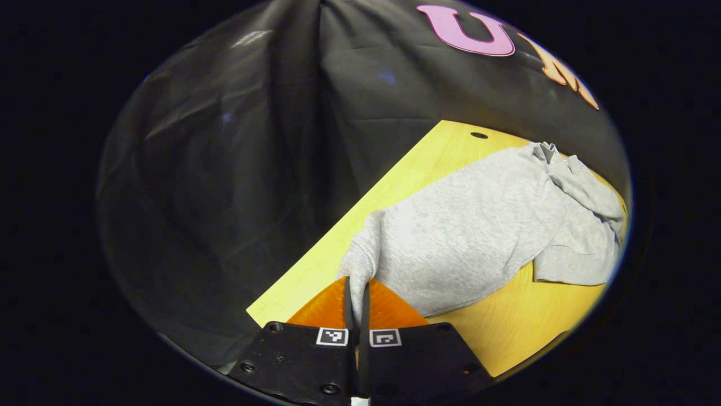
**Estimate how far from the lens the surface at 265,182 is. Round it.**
~15 inches.

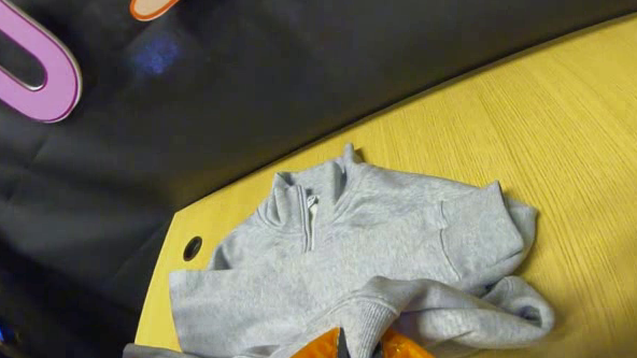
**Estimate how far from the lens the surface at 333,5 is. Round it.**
~15 inches.

